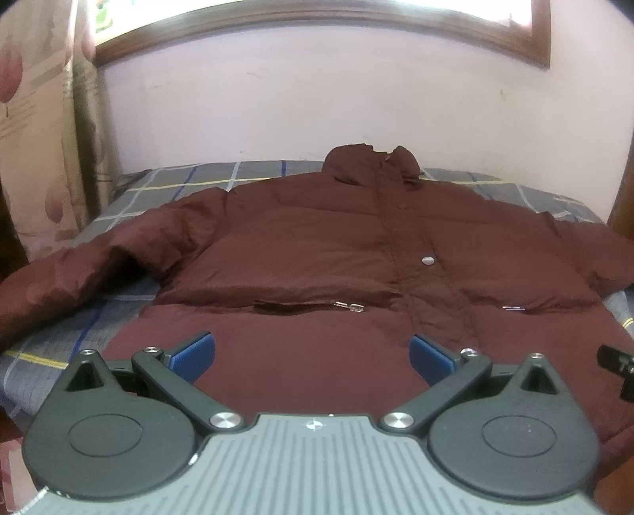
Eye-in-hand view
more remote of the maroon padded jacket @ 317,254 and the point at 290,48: The point at 290,48.
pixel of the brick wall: Not in frame.
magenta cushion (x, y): No magenta cushion visible.
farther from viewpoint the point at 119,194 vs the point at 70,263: The point at 119,194.
